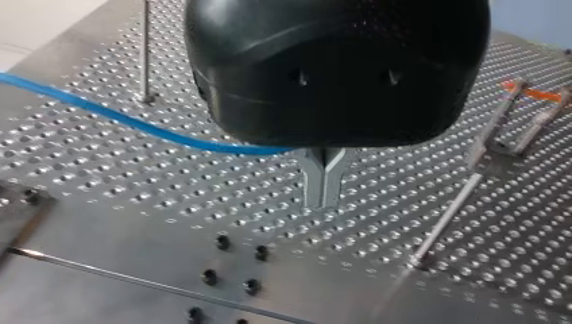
Of point (87, 209) and point (115, 100), the lower depth value goes to point (87, 209).
Point (92, 120) sits 14.8 inches from the camera.
From the lens, point (58, 146) is about 13.6 inches away.
The camera sees point (22, 122) at a depth of 14.0 inches.
From where the picture was taken, point (217, 301) is about 10.8 inches away.
